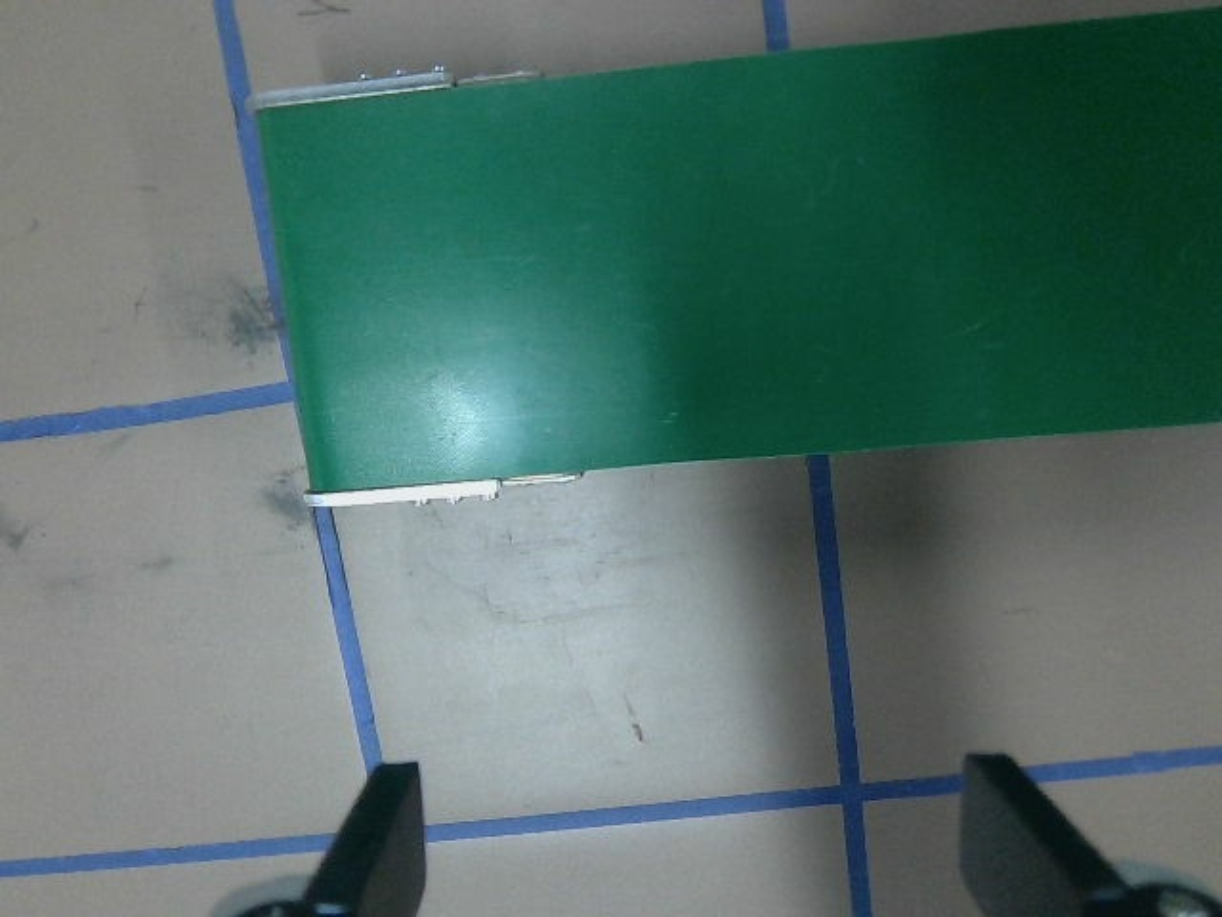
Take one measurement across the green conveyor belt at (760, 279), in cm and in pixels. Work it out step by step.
Real size ≈ 14.9 cm
Endpoints: (739, 61), (778, 454)
Size in the image = √((778 - 739)² + (454 - 61)²) = 395 px
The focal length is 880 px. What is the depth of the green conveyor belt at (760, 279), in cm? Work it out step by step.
Depth = focal length · real size / size in the image = 880 · 14.9 / 395 = 33.2 cm
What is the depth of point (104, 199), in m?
0.417
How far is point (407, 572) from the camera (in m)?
0.439
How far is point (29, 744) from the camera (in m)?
0.467
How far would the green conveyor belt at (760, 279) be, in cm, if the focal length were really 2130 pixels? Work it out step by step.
Depth = focal length · real size / size in the image = 2130 · 14.9 / 395 = 80.3 cm
